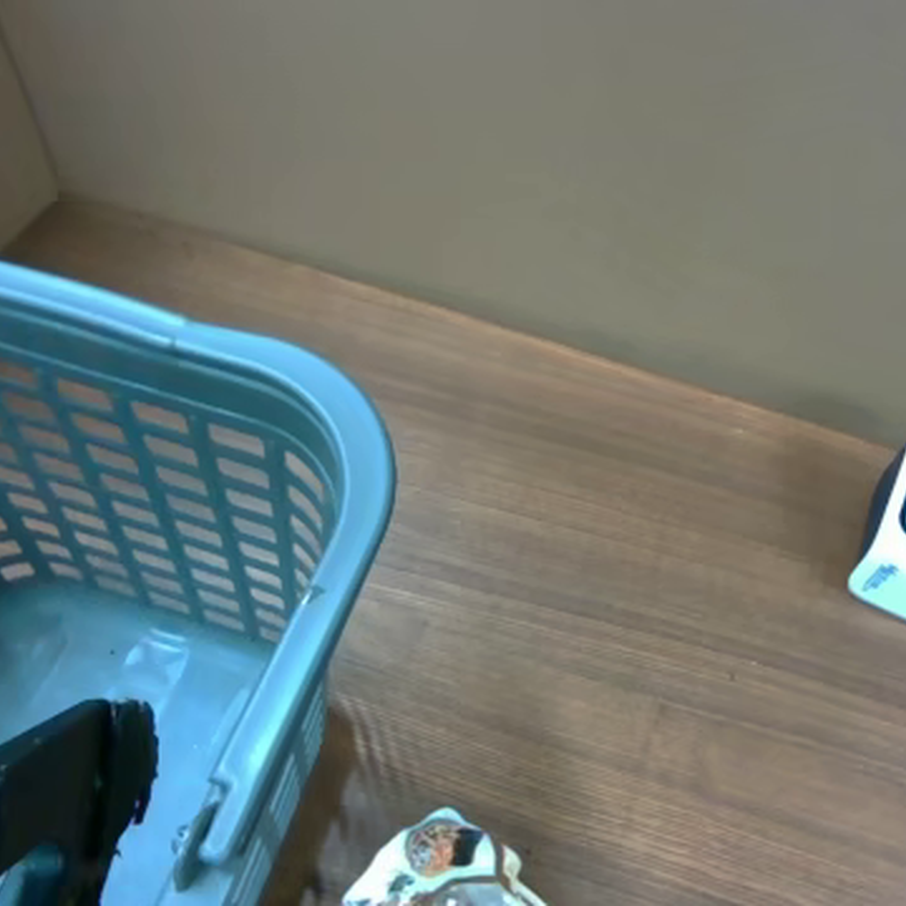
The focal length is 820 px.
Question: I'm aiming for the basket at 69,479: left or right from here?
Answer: left

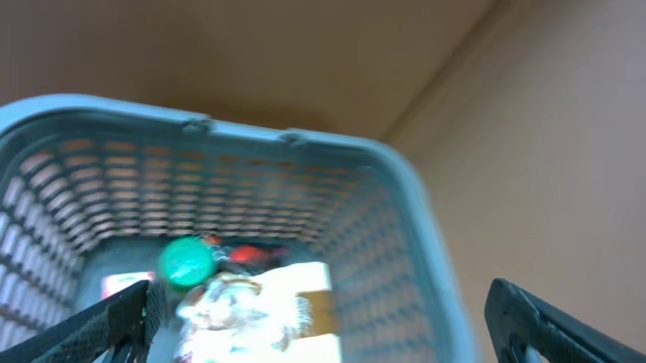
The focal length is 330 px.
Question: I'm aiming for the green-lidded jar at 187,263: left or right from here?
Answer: left

